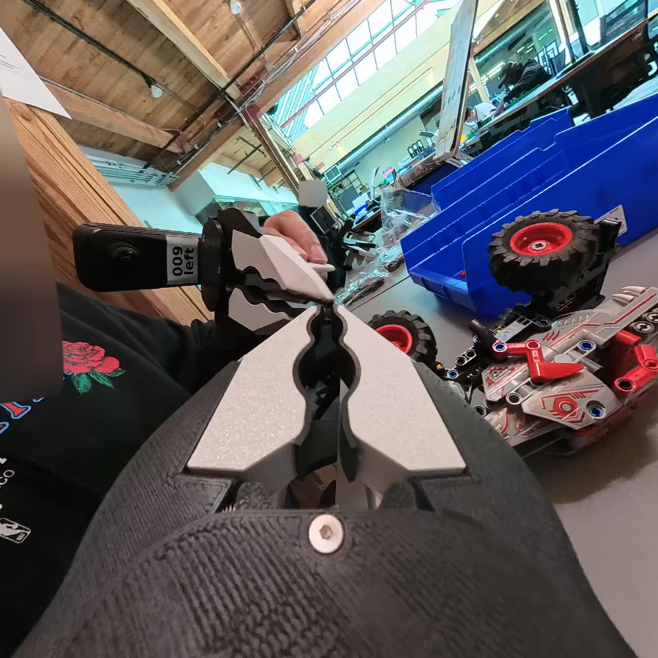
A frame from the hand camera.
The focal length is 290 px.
camera to pixel 219,108 distance pls
Tell me briefly.
432.9 centimetres or so.
camera to pixel 168,466 distance pls
Tell me briefly.
6.3 centimetres or so.
camera to pixel 146,426 distance pls
Tell me briefly.
24.9 centimetres or so.
camera to pixel 170,87 distance pls
Tell me briefly.
366.1 centimetres or so.
